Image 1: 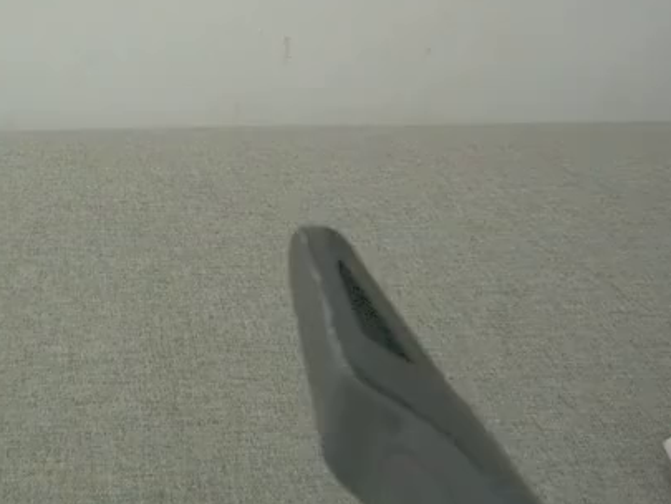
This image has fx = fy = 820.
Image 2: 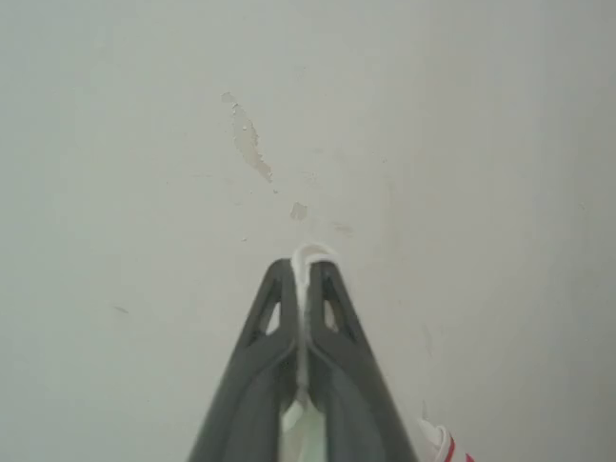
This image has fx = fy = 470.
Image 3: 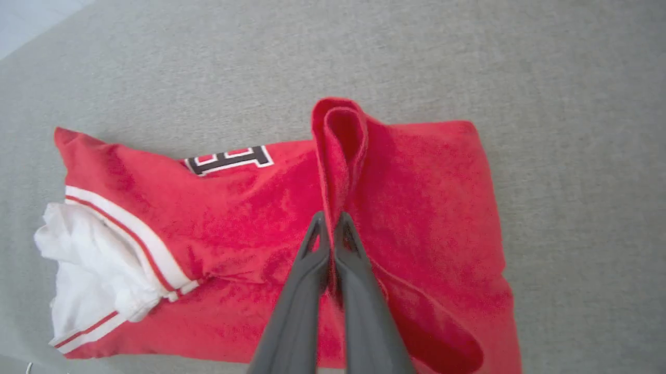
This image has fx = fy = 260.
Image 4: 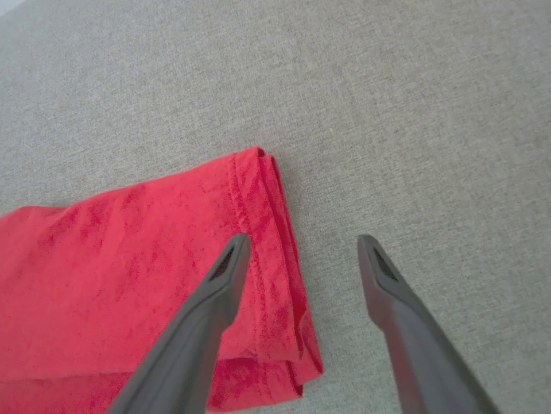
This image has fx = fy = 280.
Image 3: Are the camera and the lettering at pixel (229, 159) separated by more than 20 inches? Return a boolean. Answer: false
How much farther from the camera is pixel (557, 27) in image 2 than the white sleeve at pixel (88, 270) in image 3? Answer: 11.2 inches
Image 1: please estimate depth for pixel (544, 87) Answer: about 26.1 inches
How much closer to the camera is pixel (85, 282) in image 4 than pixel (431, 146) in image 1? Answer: 10.6 inches
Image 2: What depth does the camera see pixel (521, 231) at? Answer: about 18.8 inches
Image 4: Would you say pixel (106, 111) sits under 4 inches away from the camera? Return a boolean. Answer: false
